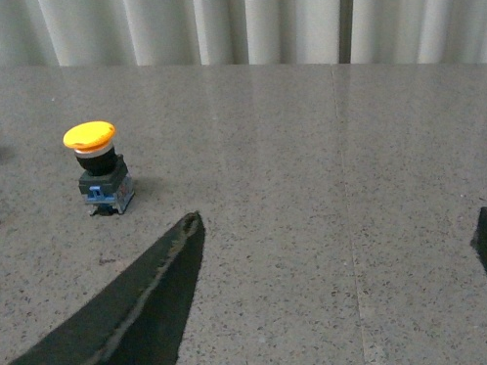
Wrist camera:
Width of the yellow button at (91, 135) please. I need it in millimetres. Roughly 38 millimetres.
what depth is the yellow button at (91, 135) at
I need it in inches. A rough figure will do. Roughly 12 inches.
